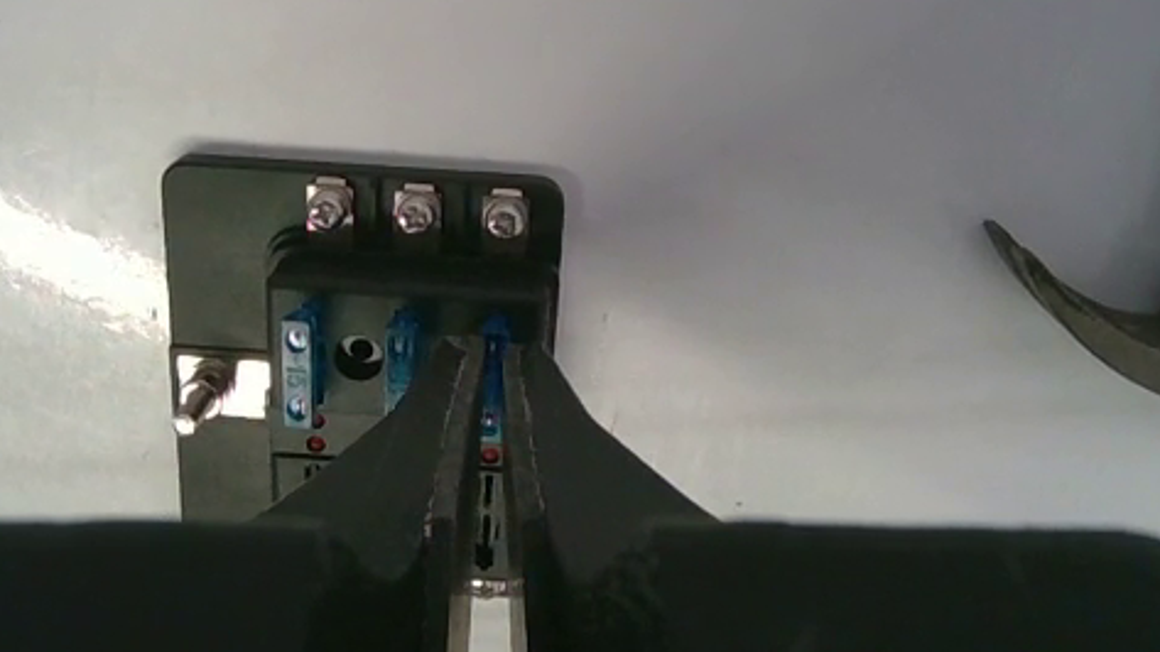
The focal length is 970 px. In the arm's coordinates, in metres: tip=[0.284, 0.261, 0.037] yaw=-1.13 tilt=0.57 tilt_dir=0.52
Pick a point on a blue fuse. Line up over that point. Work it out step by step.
Blue fuse: at (400, 341)
Where the gripper would land: (486, 298)
Gap right in the picture: about -0.011 m
Gap up in the picture: about 0.002 m
Picture right, in the arm's axes = (cos(yaw), sin(yaw)) = (cos(-1.13), sin(-1.13)) = (0.427, -0.904)
Picture up, in the arm's axes = (-sin(yaw), cos(yaw)) = (0.904, 0.427)
Move = gap right * picture right + gap up * picture up = -0.011 * (0.427, -0.904) + 0.002 * (0.904, 0.427) = (-0.003, 0.011) m
Goal = tip + move = (0.284, 0.261) + (-0.003, 0.011) = (0.281, 0.272) m
Distance to move = sqrt((-0.003)^2 + 0.011^2) = 0.011 m
Lined up before moving (within 0.02 m)? 0.011 < 0.02, so yes
